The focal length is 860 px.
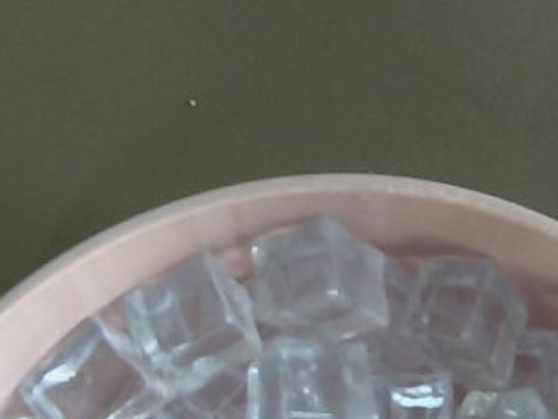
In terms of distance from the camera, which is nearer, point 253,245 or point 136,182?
point 253,245

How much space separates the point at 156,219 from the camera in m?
0.169

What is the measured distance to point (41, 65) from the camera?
0.941ft

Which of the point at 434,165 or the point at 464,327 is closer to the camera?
the point at 464,327

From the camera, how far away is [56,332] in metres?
0.189

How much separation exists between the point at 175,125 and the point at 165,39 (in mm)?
29

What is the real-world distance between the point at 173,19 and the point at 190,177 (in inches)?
2.09

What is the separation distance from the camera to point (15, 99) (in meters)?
0.285

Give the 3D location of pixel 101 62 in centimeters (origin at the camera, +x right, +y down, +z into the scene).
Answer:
(-5.7, -4.7, 28.6)

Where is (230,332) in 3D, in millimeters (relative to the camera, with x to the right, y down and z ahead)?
(-11, 28, 194)

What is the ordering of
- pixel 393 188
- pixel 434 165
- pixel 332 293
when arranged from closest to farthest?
pixel 393 188
pixel 332 293
pixel 434 165

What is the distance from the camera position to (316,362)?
197mm

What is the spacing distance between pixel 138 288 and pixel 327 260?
0.042 metres

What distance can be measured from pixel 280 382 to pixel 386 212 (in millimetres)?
49

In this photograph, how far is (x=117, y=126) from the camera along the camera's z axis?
0.281 m

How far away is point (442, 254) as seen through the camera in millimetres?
191

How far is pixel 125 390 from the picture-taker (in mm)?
197

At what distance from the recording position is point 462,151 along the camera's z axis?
0.272m

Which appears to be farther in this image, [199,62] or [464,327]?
[199,62]

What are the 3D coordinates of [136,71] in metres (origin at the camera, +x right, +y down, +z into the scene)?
(-0.046, -0.044, 0.284)

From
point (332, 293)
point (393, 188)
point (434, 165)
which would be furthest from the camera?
point (434, 165)

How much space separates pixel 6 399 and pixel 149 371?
3.1cm

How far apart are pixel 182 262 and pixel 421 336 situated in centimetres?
5.8
